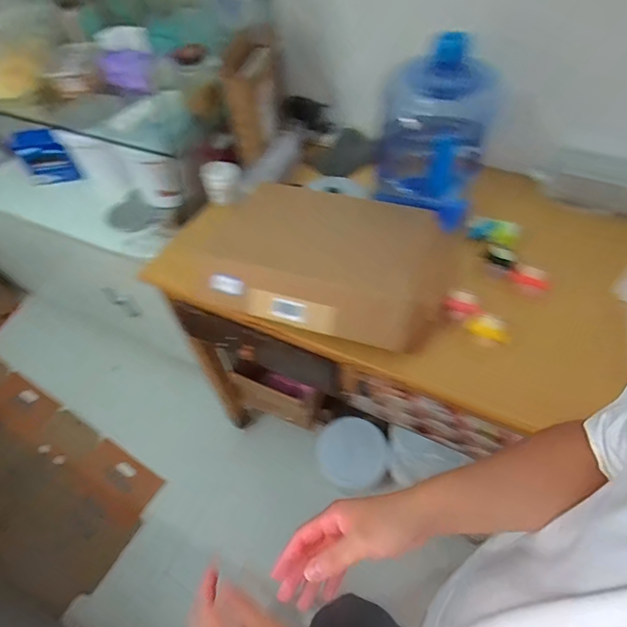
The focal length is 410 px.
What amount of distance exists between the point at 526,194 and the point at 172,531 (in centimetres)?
135.3

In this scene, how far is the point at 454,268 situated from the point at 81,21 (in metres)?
1.214

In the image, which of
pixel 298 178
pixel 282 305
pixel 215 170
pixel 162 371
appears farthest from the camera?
pixel 162 371

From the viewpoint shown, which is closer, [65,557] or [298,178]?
[298,178]

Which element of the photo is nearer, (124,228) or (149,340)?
(124,228)

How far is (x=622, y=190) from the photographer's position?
805mm

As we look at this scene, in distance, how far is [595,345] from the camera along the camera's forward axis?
2.465 ft

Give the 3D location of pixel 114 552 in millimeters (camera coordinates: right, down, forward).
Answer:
(-598, 719, 1227)

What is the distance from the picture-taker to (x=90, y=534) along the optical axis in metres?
1.253

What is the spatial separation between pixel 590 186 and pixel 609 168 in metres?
0.043

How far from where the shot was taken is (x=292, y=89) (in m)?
1.037

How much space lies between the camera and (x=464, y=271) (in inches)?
30.03

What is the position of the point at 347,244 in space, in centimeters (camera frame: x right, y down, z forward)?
(5.4, -11.0, 64.4)

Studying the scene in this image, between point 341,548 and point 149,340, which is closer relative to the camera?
point 341,548

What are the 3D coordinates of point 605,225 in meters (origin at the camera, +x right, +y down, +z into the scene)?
(0.620, -0.187, 0.868)

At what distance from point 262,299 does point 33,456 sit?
4.262ft

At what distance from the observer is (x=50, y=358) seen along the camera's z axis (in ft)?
5.199

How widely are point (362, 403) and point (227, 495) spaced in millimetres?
795

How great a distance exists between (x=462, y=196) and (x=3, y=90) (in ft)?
3.541

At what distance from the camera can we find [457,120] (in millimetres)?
748

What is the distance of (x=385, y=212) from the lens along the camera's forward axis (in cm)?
73.1

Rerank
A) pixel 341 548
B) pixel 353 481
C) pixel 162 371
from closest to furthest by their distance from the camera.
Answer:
pixel 341 548 → pixel 353 481 → pixel 162 371

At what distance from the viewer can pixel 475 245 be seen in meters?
0.788
